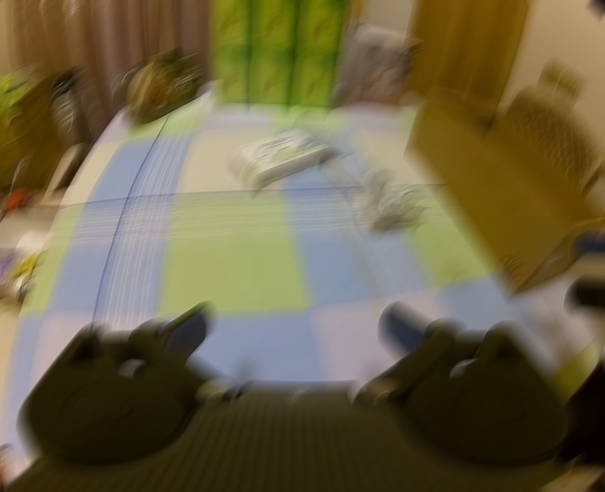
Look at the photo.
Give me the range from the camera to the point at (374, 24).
~701 mm.

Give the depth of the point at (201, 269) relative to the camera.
~255 mm.

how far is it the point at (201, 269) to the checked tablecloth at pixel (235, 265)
~33 mm.

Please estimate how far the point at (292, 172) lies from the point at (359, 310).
~206 mm.

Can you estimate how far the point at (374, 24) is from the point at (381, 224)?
~818 mm.

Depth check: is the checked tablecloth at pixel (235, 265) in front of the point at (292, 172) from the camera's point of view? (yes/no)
Yes.

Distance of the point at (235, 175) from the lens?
~356 mm.

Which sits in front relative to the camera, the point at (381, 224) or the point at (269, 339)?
The point at (269, 339).

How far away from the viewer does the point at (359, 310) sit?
~250 mm.

